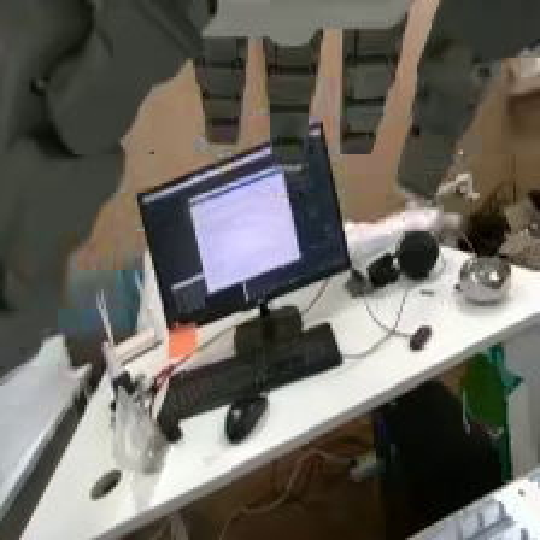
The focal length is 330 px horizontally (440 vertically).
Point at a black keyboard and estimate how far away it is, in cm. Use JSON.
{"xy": [317, 350], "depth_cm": 79.2}
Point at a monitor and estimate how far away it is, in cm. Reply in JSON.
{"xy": [239, 232], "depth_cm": 94.0}
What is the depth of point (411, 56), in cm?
258.3
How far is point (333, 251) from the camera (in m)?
0.951
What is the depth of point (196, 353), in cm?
103.0
